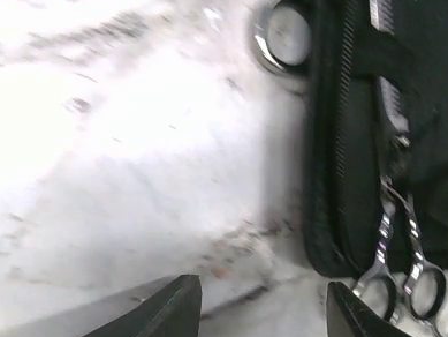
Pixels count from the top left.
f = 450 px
Tapping the plain scissors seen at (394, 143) on its left edge sends it which way, away from the centre or toward the centre of the image?
away from the centre
Would cropping away the left half of the photo leave the plain scissors in it?
yes
